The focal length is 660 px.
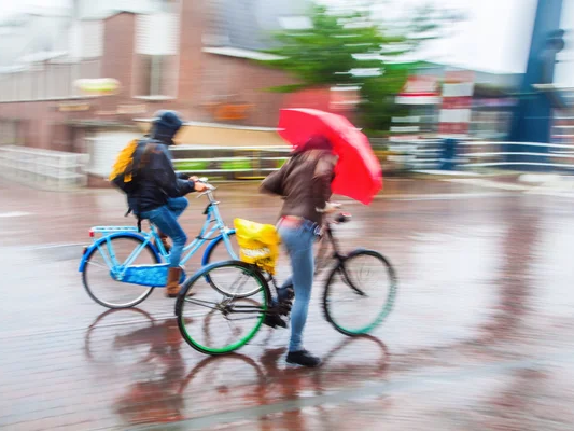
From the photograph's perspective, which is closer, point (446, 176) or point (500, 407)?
point (500, 407)

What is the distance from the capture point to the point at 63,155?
1617cm

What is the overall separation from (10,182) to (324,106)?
1258cm

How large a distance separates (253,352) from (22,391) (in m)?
1.75

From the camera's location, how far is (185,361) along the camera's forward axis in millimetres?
5057

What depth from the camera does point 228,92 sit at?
21952mm

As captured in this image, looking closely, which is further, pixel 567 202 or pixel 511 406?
pixel 567 202

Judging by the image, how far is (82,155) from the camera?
54.9 ft

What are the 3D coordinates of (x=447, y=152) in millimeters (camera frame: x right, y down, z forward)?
(5110, -2007, 21224)

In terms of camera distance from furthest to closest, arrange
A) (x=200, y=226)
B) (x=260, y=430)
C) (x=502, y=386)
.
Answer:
(x=200, y=226), (x=502, y=386), (x=260, y=430)

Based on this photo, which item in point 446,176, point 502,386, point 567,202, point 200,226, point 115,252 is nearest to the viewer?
point 502,386

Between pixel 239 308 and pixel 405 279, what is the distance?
310 cm

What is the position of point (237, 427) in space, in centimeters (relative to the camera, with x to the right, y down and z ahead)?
(-30, 129, 404)

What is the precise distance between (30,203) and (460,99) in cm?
1544

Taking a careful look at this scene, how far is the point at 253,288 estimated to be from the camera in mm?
5160

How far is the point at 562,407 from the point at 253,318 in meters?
2.29

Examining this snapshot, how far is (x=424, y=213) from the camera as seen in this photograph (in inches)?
510

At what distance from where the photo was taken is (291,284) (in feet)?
17.2

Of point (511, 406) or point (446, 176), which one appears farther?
point (446, 176)

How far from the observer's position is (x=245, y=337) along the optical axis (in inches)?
208

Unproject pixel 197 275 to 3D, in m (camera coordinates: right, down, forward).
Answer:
(-0.65, 0.44, 4.83)

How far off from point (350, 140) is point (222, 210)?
833cm

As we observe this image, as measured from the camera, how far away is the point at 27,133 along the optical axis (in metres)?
29.0
